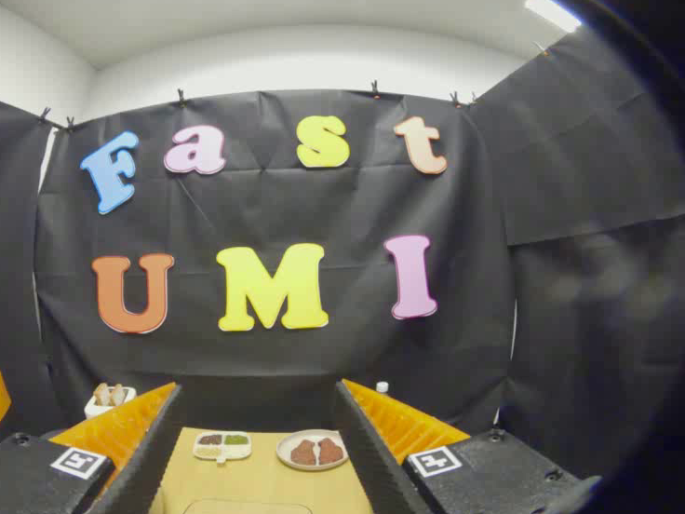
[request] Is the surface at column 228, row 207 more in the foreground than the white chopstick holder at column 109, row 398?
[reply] No.
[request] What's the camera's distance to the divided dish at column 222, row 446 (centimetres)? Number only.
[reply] 62.5
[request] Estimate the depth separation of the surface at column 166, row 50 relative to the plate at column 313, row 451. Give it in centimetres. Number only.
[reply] 64.1
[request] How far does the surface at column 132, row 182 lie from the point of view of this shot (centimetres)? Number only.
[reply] 85.8
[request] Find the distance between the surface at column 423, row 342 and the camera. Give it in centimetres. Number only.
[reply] 101.5
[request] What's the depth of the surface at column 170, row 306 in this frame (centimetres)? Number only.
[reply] 85.1
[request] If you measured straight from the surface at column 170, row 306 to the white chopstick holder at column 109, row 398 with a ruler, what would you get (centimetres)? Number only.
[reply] 41.2
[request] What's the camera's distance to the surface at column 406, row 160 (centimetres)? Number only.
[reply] 113.8
